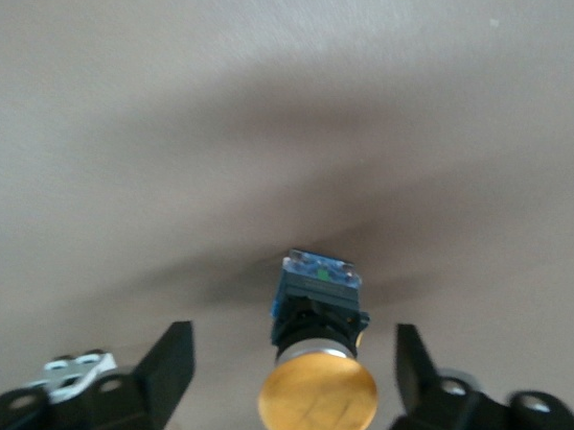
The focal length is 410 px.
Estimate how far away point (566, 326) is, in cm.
21.1
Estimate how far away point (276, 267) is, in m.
0.200
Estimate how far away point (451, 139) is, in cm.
18.3
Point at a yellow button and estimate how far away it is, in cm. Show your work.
Pixel: (318, 397)
Edges: (259, 397), (376, 397)
Size in the image = 376 − 259 = 117 px
Physical size ≈ 3.8 cm
Distance = focal length × physical size / size in the image = 410 × 3.8 / 117 = 13.3 cm
